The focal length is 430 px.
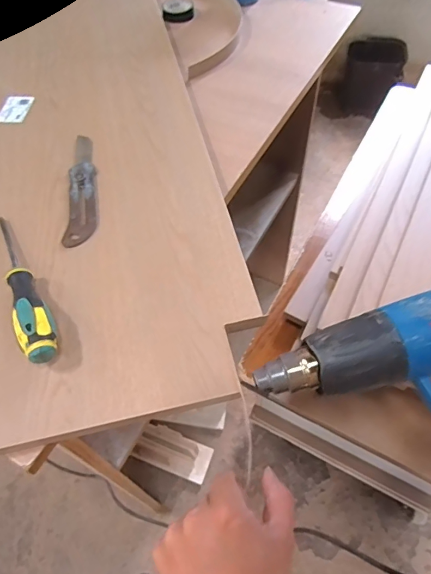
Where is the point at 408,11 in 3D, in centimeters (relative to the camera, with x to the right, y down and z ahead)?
(71.8, -102.5, 158.8)

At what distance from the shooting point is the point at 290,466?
112.5 cm

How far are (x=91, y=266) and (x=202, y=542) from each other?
0.29 m

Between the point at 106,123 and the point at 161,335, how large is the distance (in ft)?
1.10

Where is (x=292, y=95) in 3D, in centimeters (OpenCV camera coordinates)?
(11.4, -28.5, 63.4)

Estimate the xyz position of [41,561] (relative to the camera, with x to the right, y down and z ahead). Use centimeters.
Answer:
(-42.9, 67.8, 104.9)

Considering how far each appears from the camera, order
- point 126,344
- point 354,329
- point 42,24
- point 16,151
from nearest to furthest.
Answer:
point 354,329
point 126,344
point 16,151
point 42,24

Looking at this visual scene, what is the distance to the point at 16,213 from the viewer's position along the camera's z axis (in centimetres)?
49.6

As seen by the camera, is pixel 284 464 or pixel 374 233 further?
pixel 284 464

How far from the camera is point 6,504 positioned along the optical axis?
114.0cm

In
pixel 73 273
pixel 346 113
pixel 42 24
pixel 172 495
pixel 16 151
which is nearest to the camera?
pixel 73 273

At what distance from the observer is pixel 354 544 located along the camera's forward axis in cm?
103.6

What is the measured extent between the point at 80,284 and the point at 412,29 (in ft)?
5.84

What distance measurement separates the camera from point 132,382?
386 mm

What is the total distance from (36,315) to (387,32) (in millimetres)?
1835

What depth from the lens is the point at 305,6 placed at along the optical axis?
2.473 ft

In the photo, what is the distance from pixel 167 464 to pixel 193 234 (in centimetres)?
83.1

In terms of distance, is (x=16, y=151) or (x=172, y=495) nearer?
(x=16, y=151)

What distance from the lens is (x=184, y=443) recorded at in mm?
1128

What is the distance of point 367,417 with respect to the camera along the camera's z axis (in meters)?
0.63

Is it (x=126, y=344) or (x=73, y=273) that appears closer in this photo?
(x=126, y=344)

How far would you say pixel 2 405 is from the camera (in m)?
0.38

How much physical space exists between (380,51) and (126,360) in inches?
70.59
